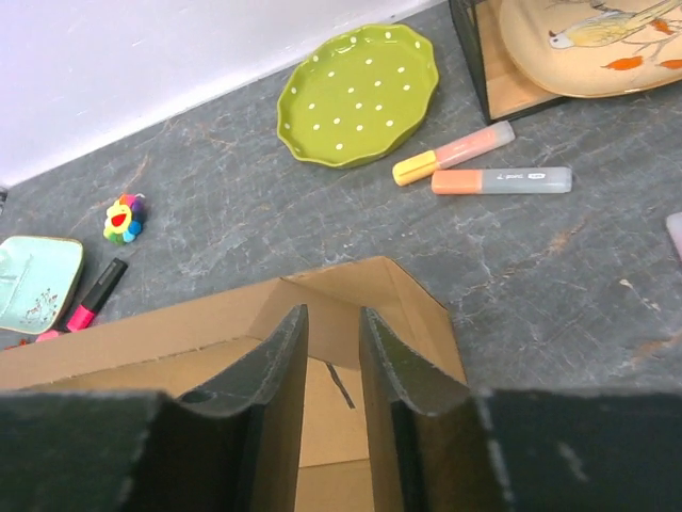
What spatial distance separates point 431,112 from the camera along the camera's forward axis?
44.4cm

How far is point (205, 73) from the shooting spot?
593mm

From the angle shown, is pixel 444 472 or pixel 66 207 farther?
pixel 66 207

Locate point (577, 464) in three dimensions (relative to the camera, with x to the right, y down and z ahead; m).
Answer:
(0.018, 0.015, 0.030)

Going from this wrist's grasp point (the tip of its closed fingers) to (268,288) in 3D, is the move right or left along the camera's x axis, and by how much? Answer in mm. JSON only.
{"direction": "left", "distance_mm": 36}

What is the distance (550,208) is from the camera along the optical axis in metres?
0.36

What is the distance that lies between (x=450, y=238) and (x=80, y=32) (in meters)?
0.52

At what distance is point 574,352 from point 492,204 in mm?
143

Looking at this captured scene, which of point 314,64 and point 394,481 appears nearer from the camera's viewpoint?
point 394,481

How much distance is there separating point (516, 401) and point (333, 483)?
347mm

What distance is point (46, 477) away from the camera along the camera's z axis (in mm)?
30

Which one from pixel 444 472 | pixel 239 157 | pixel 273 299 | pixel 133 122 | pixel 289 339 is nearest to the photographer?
pixel 444 472

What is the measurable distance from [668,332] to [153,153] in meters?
0.64

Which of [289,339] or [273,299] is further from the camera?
[273,299]

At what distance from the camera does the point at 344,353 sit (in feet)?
0.75

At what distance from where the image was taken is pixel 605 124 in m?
0.36

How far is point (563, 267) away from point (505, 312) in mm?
59

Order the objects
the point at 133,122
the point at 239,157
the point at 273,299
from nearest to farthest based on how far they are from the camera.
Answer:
the point at 273,299 → the point at 239,157 → the point at 133,122

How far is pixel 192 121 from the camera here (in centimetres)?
60.7

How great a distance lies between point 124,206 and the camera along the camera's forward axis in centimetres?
56.7

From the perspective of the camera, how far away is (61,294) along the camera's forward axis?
0.57 metres

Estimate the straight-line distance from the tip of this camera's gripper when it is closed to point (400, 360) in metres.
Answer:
0.06

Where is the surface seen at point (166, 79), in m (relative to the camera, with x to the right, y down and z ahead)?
(-0.249, -0.256, 0.597)

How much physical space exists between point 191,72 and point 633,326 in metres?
0.60

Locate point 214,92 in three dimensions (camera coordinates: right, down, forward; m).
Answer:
(-0.182, -0.241, 0.608)

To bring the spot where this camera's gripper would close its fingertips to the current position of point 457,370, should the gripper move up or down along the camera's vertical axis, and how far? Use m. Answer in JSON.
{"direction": "down", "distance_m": 0.067}

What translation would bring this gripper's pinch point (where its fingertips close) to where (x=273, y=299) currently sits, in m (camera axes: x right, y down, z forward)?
(-0.032, 0.001, 0.065)
